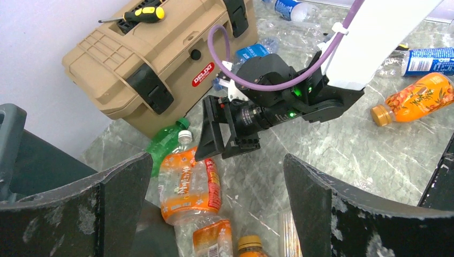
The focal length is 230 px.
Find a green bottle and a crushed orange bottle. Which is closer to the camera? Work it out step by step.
Green bottle: at (163, 144), depth ≈ 52.0 cm
Crushed orange bottle: at (428, 95), depth ≈ 38.4 cm
Compare the depths: 38.4 < 52.0
Answer: crushed orange bottle
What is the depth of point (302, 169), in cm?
11.4
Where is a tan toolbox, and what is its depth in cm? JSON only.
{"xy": [144, 70], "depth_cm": 42.6}
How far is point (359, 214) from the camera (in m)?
0.065
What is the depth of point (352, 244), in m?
0.068
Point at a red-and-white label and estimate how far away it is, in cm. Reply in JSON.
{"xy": [209, 69], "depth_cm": 57.3}
